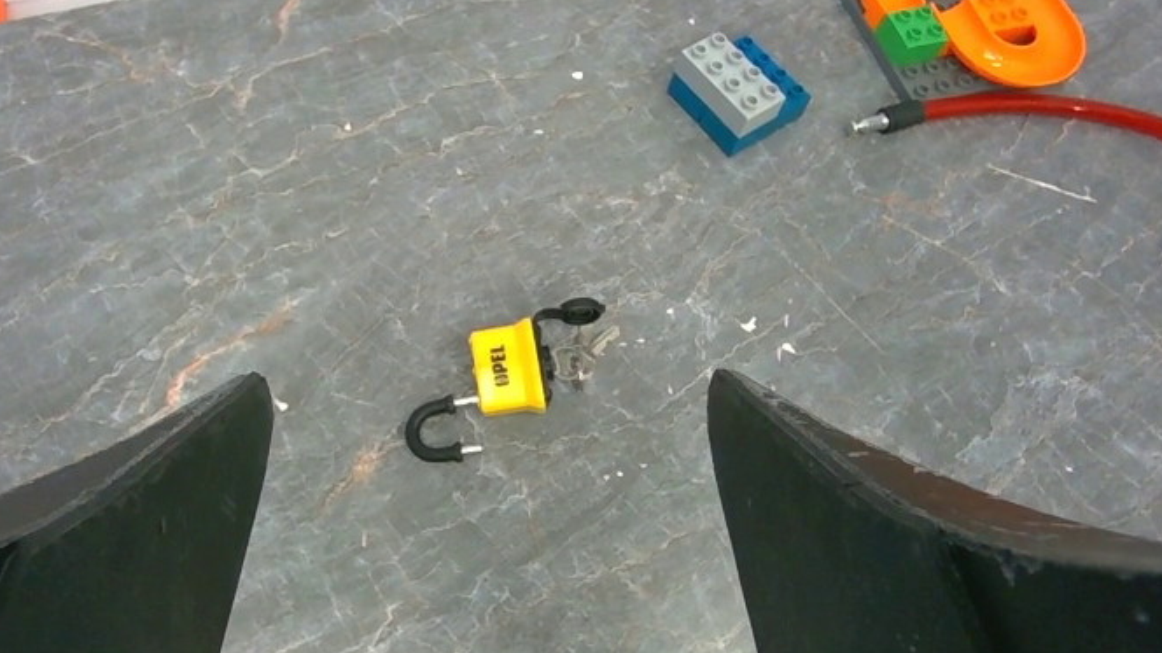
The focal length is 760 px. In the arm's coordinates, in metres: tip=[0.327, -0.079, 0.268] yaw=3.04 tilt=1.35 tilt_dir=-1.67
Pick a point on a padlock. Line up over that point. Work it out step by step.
Padlock: pixel (508, 370)
Where the gripper would land: (483, 565)
Offset right in the image ≈ 0.013 m
Offset up in the image ≈ 0.093 m
Image right, in the arm's axes = (cos(yaw), sin(yaw)) = (cos(3.04), sin(3.04)) = (-0.995, 0.101)
Image up, in the arm's axes = (-sin(yaw), cos(yaw)) = (-0.101, -0.995)
Move = offset right · image right + offset up · image up = 0.013 · (-0.995, 0.101) + 0.093 · (-0.101, -0.995) = (-0.022, -0.091) m
Goal = tip + move = (0.327, -0.079) + (-0.022, -0.091) = (0.305, -0.170) m
Distance to move = √((-0.022)² + (-0.091)²) = 0.094 m
Lined up already (within 0.02 m)? 0.094 ≥ 0.02, so no
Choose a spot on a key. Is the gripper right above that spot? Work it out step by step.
Key: pixel (585, 352)
Where the gripper would land: (483, 565)
Offset right in the image ≈ 0.058 m
Offset up in the image ≈ 0.113 m
Image right, in the arm's axes = (cos(yaw), sin(yaw)) = (cos(3.04), sin(3.04)) = (-0.995, 0.101)
Image up, in the arm's axes = (-sin(yaw), cos(yaw)) = (-0.101, -0.995)
Move = offset right · image right + offset up · image up = 0.058 · (-0.995, 0.101) + 0.113 · (-0.101, -0.995) = (-0.069, -0.107) m
Goal = tip + move = (0.327, -0.079) + (-0.069, -0.107) = (0.258, -0.186) m
Distance to move = √((-0.069)² + (-0.107)²) = 0.127 m
Lined up (within 0.02 m)? 0.127 ≥ 0.02, so no
